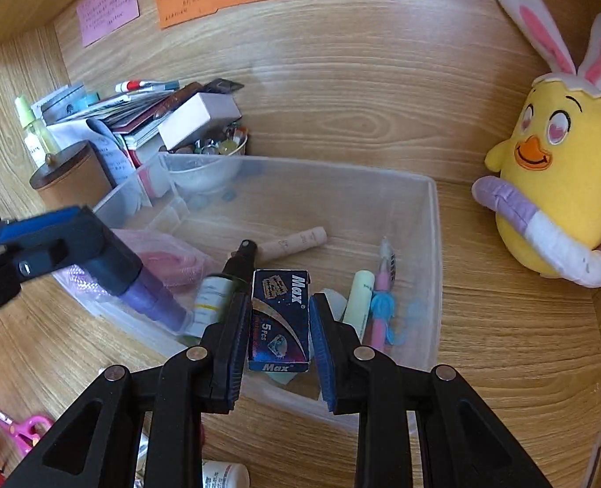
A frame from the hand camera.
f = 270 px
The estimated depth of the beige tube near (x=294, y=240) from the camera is 22.6 cm.
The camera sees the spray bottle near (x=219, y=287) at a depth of 16.0 cm.
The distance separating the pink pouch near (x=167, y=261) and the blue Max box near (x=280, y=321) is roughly 10.2 cm.
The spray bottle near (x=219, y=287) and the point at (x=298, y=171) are 10.6 cm apart.
